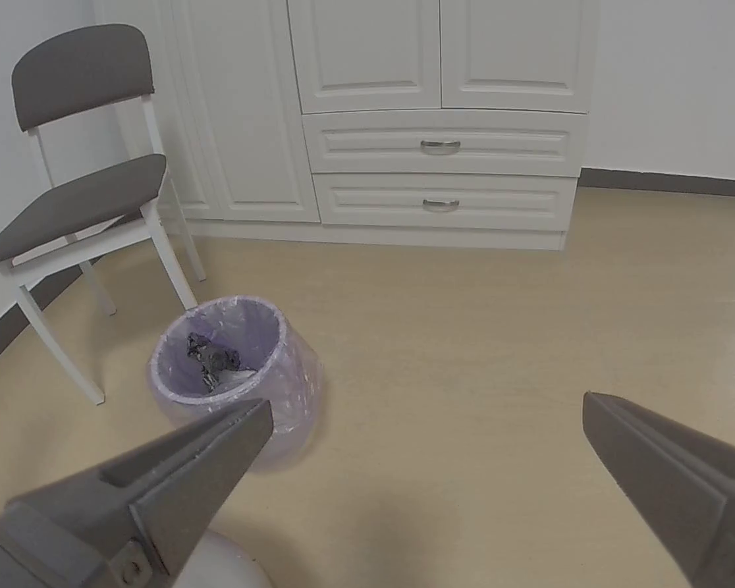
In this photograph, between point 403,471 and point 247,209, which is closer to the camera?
point 403,471

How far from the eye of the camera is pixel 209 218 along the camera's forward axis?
125.3 centimetres

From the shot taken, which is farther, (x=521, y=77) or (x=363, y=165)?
(x=363, y=165)

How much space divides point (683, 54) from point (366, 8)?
1.297 metres

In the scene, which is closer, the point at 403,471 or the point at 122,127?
the point at 403,471

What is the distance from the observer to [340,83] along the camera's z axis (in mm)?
811

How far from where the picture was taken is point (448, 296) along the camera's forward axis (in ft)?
2.991

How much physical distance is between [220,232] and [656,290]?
4.960 ft

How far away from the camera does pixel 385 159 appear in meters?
0.921

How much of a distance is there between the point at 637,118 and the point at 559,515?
57.85 inches

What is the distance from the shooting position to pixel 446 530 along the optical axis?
0.496m

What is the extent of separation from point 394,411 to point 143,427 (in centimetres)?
55.7

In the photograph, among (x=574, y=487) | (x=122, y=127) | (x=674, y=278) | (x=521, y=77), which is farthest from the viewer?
(x=122, y=127)

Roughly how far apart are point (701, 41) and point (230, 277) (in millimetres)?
2021

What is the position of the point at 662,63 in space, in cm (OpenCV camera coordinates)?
(116.2, -88.0, 84.1)

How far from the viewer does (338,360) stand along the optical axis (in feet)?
2.626

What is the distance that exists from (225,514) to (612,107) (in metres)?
1.756

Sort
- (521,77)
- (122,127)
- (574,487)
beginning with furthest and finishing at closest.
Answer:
(122,127)
(521,77)
(574,487)

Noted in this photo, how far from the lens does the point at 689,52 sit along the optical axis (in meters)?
0.763

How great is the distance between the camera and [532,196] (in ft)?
2.886

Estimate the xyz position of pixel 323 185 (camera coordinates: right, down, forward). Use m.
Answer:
(-0.142, -0.333, 1.035)

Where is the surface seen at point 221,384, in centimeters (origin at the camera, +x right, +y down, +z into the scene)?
(-25.3, 16.0, 58.5)

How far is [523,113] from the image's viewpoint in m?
0.732
